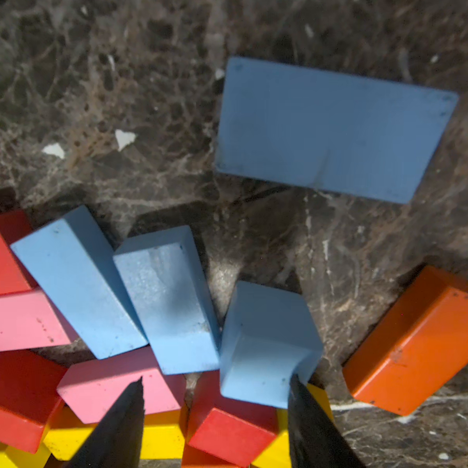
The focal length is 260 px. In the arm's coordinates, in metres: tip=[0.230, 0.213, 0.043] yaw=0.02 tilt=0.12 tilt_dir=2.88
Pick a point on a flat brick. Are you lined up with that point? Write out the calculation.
Flat brick: pixel (332, 129)
Where the gripper would land: (217, 365)
Error right in the image: about 0.031 m
Error up in the image: about 0.081 m
Image right, in the arm's axes = (cos(yaw), sin(yaw)) = (cos(0.02), sin(0.02)) = (1.000, 0.020)
Image up, in the arm's axes = (-sin(yaw), cos(yaw)) = (-0.020, 1.000)
Move = error right * image right + error up * image up = 0.031 * (1.000, 0.020) + 0.081 * (-0.020, 1.000) = (0.029, 0.082) m
New position = tip + move = (0.230, 0.213) + (0.029, 0.082) = (0.259, 0.295) m
Distance to move = sqrt(0.029^2 + 0.082^2) = 0.087 m
Lined up (within 0.02 m)? 0.087 >= 0.02, so no
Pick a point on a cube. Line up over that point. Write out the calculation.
Cube: pixel (267, 344)
Where the gripper would land: (217, 365)
Error right in the image: about 0.017 m
Error up in the image: about 0.020 m
Image right, in the arm's axes = (cos(yaw), sin(yaw)) = (cos(0.02), sin(0.02)) = (1.000, 0.020)
Image up, in the arm's axes = (-sin(yaw), cos(yaw)) = (-0.020, 1.000)
Move = error right * image right + error up * image up = 0.017 * (1.000, 0.020) + 0.020 * (-0.020, 1.000) = (0.017, 0.020) m
New position = tip + move = (0.230, 0.213) + (0.017, 0.020) = (0.247, 0.233) m
Distance to move = sqrt(0.017^2 + 0.020^2) = 0.026 m
Lined up to begin with (within 0.02 m)? 0.026 >= 0.02, so no
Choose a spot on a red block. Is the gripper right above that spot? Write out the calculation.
Red block: pixel (231, 425)
Where the gripper would land: (217, 365)
Error right in the image: about 0.007 m
Error up in the image: about -0.024 m
Image right, in the arm's axes = (cos(yaw), sin(yaw)) = (cos(0.02), sin(0.02)) = (1.000, 0.020)
Image up, in the arm's axes = (-sin(yaw), cos(yaw)) = (-0.020, 1.000)
Move = error right * image right + error up * image up = 0.007 * (1.000, 0.020) + (-0.024) * (-0.020, 1.000) = (0.007, -0.024) m
New position = tip + move = (0.230, 0.213) + (0.007, -0.024) = (0.237, 0.189) m
Distance to move = sqrt(0.007^2 + (-0.024)^2) = 0.025 m
Lined up (within 0.02 m)? 0.025 >= 0.02, so no
